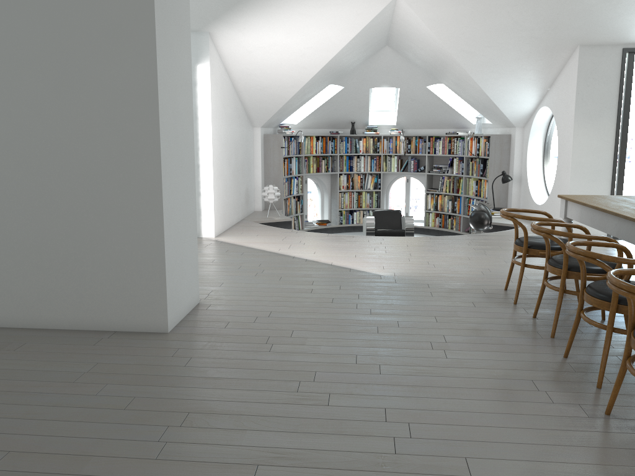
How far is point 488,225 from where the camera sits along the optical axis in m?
8.11

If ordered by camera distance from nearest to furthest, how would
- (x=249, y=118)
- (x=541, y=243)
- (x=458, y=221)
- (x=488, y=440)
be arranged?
(x=488, y=440) < (x=541, y=243) < (x=249, y=118) < (x=458, y=221)

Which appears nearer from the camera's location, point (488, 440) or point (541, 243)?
point (488, 440)

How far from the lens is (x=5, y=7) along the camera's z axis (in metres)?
3.50

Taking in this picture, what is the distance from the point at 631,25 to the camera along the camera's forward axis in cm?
642

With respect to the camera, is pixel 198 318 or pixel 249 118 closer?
pixel 198 318

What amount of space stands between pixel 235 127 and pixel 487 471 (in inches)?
271

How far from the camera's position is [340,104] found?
1075cm

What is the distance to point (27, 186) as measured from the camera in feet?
12.1

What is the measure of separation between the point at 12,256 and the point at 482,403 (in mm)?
3158

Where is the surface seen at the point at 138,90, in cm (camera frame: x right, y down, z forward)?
(-114, -84, 351)

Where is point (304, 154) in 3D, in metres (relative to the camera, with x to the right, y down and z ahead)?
(-0.26, -1.31, 10.78)

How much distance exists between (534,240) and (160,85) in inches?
122

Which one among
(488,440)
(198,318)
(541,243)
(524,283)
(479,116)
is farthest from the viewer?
(479,116)

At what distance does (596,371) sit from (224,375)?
2113 mm

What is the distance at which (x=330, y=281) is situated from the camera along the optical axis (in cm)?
507

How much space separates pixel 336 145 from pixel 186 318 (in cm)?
776

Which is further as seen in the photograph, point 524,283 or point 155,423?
point 524,283

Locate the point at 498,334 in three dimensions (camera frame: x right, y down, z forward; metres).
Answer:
(1.23, 0.77, 3.72)

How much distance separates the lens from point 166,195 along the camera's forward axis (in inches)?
145

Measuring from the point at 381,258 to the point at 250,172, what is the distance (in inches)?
158

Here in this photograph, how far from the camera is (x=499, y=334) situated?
3.71m

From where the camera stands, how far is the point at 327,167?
11319 millimetres
